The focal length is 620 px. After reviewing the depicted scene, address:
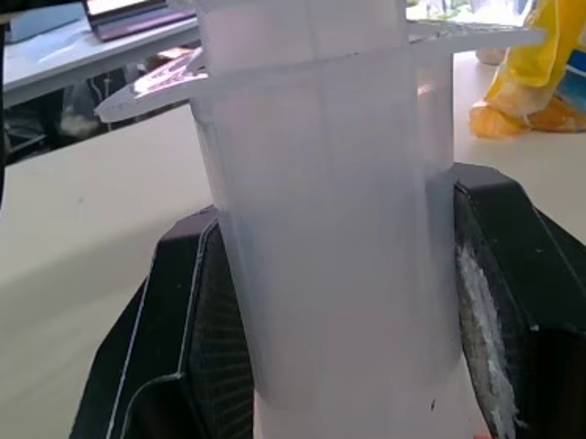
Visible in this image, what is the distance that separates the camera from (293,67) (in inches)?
2.79

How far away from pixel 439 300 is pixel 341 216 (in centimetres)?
2.0

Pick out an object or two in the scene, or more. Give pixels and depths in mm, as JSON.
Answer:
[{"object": "syringe barrel", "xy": [325, 216], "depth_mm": 78}]

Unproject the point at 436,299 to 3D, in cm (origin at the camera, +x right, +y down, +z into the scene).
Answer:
(2.0, 1.1, 8.6)

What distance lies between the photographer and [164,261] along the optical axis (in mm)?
78

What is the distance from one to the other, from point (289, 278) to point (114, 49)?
87.5cm

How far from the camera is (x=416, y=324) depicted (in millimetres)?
86

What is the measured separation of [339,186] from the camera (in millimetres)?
76

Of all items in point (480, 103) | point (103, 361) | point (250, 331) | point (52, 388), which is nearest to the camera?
point (103, 361)

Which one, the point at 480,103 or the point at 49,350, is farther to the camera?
the point at 480,103

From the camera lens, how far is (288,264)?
0.08m

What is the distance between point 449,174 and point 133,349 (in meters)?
0.05

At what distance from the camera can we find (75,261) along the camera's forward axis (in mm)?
340

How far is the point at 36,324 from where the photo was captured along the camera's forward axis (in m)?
0.29

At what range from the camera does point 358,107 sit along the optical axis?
0.238 ft

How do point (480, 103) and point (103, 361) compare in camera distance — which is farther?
point (480, 103)

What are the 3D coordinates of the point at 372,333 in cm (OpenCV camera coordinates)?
(1.1, 1.5, 8.4)
